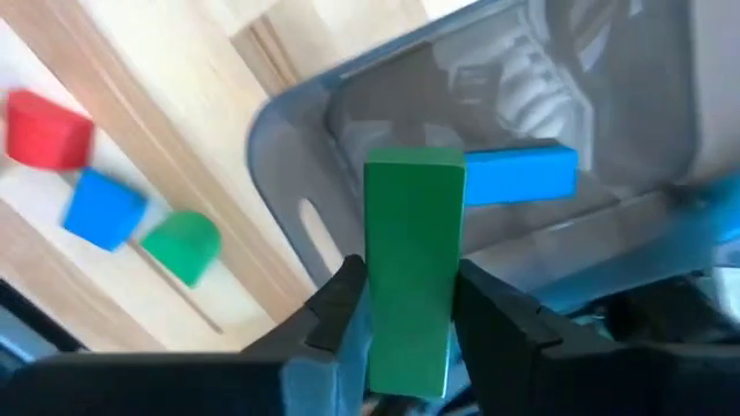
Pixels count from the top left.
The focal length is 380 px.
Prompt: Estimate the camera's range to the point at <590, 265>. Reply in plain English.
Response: Around 228mm.

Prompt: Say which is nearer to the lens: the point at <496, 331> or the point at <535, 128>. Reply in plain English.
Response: That's the point at <496, 331>.

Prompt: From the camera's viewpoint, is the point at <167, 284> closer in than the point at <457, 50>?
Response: No

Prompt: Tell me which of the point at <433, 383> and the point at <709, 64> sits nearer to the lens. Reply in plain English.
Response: The point at <433, 383> is in front.

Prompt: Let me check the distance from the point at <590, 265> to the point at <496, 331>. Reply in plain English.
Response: approx 186mm

